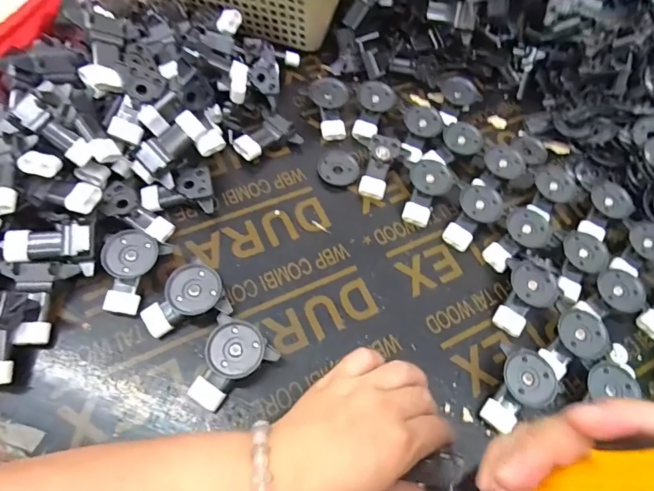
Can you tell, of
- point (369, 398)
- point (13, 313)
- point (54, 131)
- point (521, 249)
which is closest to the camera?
point (369, 398)

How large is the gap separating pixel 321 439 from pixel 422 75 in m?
0.437

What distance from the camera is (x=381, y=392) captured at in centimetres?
27.7

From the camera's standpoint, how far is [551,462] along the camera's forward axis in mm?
187

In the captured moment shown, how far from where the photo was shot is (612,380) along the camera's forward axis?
35.4 cm

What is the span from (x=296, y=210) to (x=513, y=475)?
29.9 centimetres

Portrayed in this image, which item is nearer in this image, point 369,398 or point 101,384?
point 369,398

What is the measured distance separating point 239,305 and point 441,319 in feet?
0.600

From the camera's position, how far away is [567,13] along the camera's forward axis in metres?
0.480

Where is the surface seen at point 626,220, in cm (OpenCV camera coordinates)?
(31.2, -2.6, 44.1)

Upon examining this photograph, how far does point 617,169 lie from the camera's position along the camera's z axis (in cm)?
48.4

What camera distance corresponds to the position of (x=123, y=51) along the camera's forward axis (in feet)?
1.295

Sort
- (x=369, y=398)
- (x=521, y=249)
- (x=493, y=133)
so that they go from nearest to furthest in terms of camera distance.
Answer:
(x=369, y=398) → (x=521, y=249) → (x=493, y=133)

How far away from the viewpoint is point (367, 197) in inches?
17.40

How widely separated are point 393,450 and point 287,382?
0.410ft

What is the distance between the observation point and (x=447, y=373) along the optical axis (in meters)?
0.369

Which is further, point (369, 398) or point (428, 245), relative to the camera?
point (428, 245)

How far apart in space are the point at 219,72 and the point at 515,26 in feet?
1.146

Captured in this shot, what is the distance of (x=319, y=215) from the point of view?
0.428 m

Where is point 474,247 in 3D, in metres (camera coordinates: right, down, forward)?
(0.149, 0.002, 0.429)

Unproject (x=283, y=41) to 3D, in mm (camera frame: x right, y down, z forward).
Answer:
(-53, -247, 521)

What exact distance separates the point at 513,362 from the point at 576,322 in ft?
0.247

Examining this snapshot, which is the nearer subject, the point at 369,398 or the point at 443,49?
the point at 369,398
